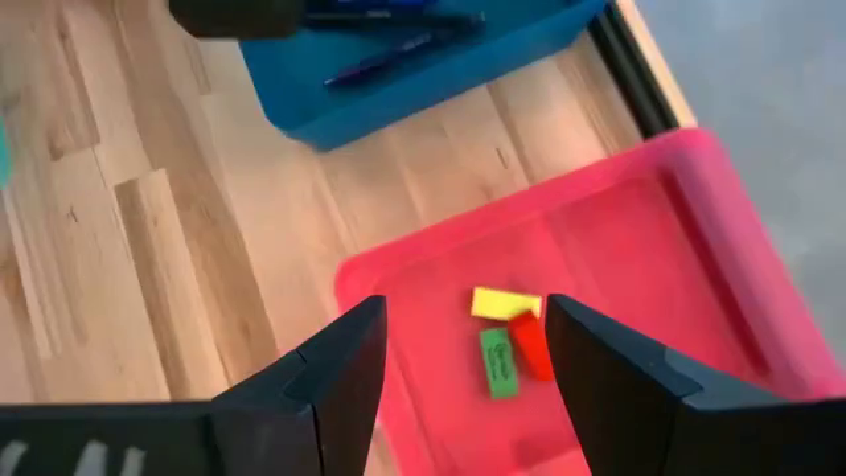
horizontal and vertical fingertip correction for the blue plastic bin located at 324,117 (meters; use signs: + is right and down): -0.081, -0.031
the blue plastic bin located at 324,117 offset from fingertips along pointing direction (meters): 0.199
